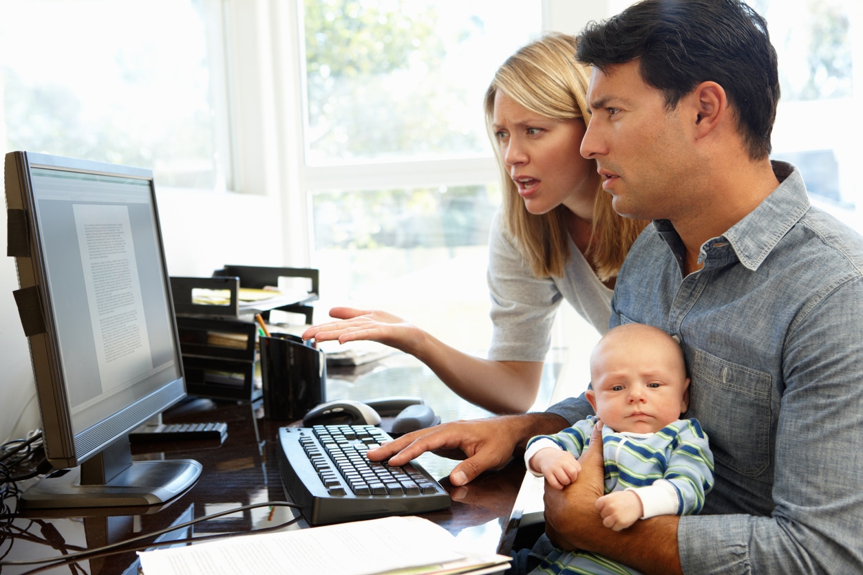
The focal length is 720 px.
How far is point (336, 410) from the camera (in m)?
1.434
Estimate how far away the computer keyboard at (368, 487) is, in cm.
99.0
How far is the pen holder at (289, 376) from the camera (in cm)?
157.9
